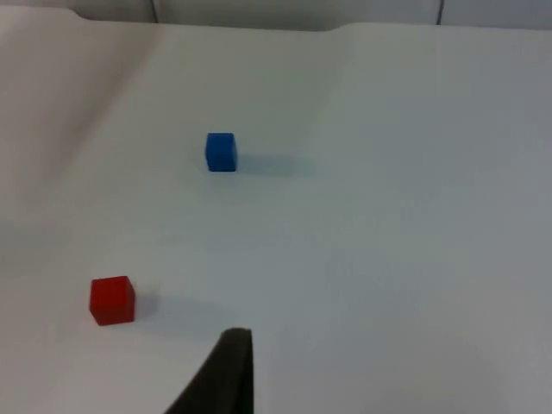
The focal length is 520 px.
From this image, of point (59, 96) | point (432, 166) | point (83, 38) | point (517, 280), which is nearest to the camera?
point (517, 280)

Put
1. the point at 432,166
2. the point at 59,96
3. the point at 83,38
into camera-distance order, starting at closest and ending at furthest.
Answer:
the point at 432,166, the point at 59,96, the point at 83,38

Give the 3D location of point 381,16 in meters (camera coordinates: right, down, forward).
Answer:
(0.144, -0.279, 0.719)

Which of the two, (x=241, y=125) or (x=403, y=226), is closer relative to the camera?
(x=403, y=226)

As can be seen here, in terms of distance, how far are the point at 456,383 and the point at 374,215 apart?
0.17 m

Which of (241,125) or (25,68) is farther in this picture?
(25,68)

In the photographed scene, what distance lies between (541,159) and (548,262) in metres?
0.13

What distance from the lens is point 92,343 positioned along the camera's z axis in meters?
0.43

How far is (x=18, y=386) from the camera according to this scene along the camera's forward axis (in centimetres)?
40.9

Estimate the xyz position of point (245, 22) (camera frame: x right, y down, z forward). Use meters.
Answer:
(-0.043, -0.286, 0.757)

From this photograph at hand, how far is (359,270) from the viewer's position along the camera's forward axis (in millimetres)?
465

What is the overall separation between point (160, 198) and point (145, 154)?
0.07 metres

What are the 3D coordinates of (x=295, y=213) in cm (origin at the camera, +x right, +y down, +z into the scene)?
(2.0, -0.8, 51.0)

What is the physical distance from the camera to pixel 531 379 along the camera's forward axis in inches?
15.61

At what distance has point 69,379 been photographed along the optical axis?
41.1 centimetres

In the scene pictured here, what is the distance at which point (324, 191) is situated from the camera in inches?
20.79

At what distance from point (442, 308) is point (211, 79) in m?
0.40

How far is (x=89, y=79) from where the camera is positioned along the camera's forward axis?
2.182ft

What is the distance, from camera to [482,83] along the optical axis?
0.63 metres

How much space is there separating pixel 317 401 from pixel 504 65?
1.594 ft

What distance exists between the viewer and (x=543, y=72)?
0.64m

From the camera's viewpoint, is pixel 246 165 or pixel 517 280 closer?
pixel 517 280

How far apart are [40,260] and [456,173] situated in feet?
1.35
